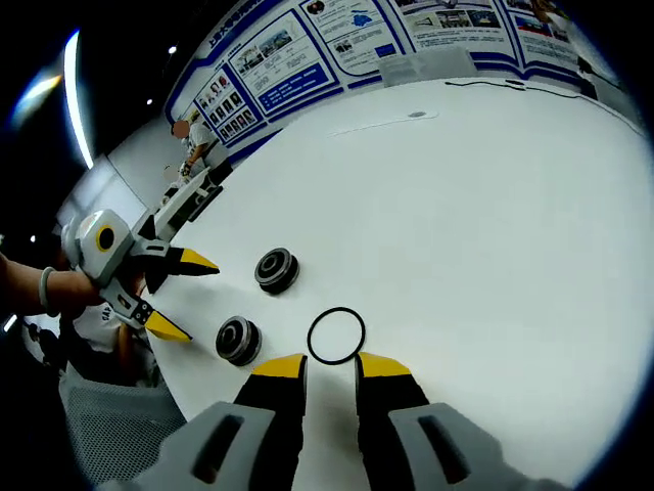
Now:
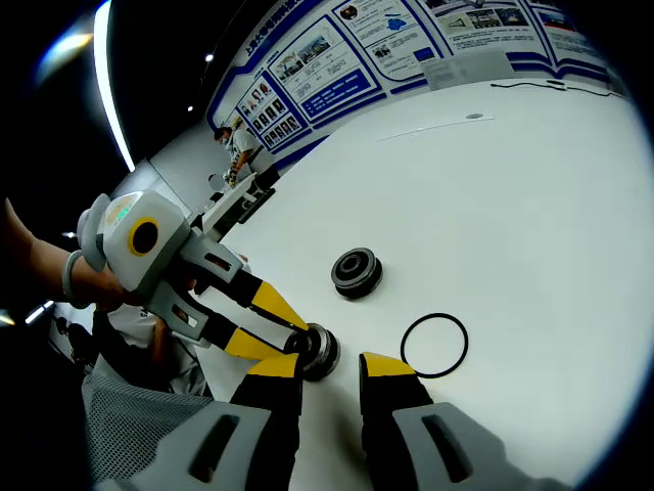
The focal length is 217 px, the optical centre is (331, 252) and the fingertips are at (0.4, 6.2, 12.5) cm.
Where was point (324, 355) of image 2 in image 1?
[246, 343]
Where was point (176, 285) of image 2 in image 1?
[122, 280]
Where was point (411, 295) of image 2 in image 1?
[320, 290]
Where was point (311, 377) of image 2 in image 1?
[238, 363]
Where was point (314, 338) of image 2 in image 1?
[237, 328]
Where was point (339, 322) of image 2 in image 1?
[261, 315]
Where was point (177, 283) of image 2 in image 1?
[124, 279]
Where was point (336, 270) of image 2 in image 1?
[258, 269]
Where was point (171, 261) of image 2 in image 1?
[122, 260]
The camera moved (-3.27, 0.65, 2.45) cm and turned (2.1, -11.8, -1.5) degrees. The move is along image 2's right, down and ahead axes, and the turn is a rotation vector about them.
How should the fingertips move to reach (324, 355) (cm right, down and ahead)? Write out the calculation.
Match in image 1: (246, 343)
Lens distortion: too large to triangulate
Depth by eye: about 13.5 cm
Right of the camera: about -0.4 cm
Down from the camera: about 7.0 cm
From the fingertips = (right, down, depth) - fingertips = (-0.4, 7.0, 13.5) - (0.4, 6.2, 12.5) = (-0.8, 0.8, 1.0) cm
Would the fingertips close on that exact spot? maybe
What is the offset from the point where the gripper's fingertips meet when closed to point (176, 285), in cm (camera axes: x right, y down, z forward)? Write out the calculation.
Match in image 1: (122, 280)
Lens distortion: too large to triangulate
Depth by eye: about 14.5 cm
Right of the camera: about -12.9 cm
Down from the camera: about 2.7 cm
From the fingertips = (right, down, depth) - fingertips = (-12.9, 2.7, 14.5) - (0.4, 6.2, 12.5) = (-13.3, -3.5, 2.0) cm
Would the fingertips close on that exact spot? no
